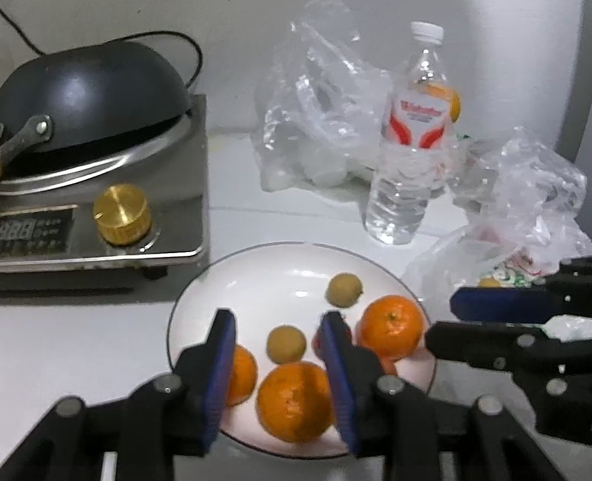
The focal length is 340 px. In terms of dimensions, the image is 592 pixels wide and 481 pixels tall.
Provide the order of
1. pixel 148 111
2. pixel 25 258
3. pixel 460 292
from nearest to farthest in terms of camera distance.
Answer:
pixel 460 292 < pixel 25 258 < pixel 148 111

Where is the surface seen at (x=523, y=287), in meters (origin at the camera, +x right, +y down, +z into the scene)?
(0.110, 0.022, 0.133)

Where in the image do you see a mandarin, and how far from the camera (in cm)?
(294, 404), 15.2 cm

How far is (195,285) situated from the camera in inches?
9.14

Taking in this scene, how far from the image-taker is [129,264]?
7.97 inches

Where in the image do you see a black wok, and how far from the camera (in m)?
(87, 103), 0.269 m

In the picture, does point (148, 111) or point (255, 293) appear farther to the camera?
point (148, 111)

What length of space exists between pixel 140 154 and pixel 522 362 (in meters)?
0.319

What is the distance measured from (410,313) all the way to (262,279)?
118mm

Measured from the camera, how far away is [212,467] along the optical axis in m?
0.154

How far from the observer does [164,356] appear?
0.703ft

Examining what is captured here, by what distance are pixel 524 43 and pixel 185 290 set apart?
35.24 inches

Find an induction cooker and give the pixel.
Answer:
[76,223]

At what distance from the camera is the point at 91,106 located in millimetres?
272

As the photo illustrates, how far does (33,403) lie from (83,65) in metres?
0.328

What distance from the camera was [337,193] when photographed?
0.432 metres

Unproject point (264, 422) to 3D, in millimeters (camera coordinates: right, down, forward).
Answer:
(-15, 95, 156)

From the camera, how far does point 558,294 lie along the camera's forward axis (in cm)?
11.9

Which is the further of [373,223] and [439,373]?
[373,223]

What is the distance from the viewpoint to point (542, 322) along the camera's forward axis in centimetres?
12.6
